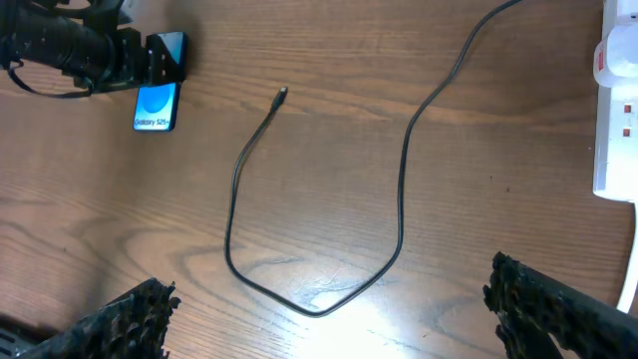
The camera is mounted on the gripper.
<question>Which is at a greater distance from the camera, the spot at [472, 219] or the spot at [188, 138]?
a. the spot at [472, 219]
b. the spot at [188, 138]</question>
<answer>b.</answer>
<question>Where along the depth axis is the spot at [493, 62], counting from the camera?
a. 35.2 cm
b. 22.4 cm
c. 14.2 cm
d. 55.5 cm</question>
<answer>a.</answer>
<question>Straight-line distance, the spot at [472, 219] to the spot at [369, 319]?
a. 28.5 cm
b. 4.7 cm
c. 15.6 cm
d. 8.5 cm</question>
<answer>c.</answer>
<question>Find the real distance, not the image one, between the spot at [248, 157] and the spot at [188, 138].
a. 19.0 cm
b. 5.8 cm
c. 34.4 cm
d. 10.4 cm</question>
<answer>d.</answer>
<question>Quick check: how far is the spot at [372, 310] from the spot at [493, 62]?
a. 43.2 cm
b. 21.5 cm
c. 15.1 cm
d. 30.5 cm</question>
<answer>d.</answer>
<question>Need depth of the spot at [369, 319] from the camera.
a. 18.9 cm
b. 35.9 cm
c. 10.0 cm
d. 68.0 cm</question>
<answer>b.</answer>
